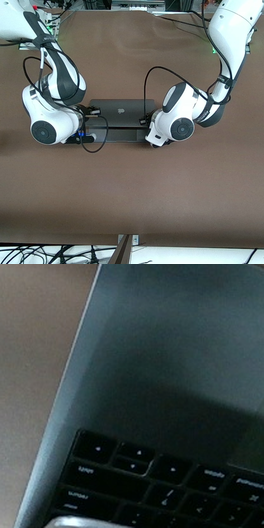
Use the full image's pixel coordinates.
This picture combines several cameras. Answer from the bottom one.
Q: Guess how far the keyboard at 237,508 is from the lens.
[a] 68.3 centimeters
[b] 24.9 centimeters
[c] 41.2 centimeters
[d] 15.0 centimeters
A: b
Q: From this vantage point, how far off is the spot at pixel 144,309?
[a] 9.1 centimeters
[b] 27.3 centimeters
[c] 18.9 centimeters
[d] 13.1 centimeters
A: c
Q: Distance, the keyboard at 237,508 to the spot at pixel 260,410?
[a] 6.1 centimeters
[b] 12.8 centimeters
A: a
Q: From where this photo was taken, how far away is the spot at pixel 260,410?
[a] 12.4 centimeters
[b] 21.5 centimeters
[c] 37.6 centimeters
A: b
